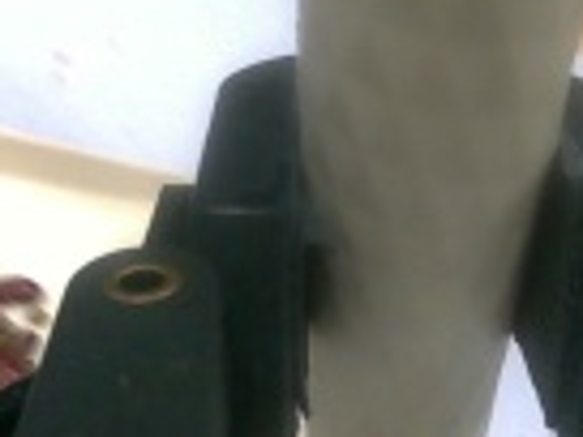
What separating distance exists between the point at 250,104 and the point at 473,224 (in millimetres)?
26

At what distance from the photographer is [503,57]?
0.07 metres

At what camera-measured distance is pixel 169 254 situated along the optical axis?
75mm

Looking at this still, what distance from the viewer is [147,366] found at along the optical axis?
0.06 metres

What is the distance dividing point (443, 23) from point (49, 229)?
24.3 cm

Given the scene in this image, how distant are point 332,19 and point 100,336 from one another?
0.03m

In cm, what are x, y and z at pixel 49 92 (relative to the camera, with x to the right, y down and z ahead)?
(-8.9, -4.7, 34.4)

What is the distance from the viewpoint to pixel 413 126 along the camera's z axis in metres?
0.07

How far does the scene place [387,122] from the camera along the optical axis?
76mm

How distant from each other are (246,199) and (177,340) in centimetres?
1.6

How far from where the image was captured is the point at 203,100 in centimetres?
36.3

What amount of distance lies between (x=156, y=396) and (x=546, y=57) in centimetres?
4.0

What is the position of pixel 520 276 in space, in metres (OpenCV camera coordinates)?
(0.023, 0.006, 0.092)

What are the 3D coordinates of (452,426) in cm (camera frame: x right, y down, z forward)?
(1.8, 2.3, 10.6)

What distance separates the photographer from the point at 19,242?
289 millimetres

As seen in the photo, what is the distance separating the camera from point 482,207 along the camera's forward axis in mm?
82

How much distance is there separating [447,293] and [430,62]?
26mm

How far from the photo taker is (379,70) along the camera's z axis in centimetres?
7.3
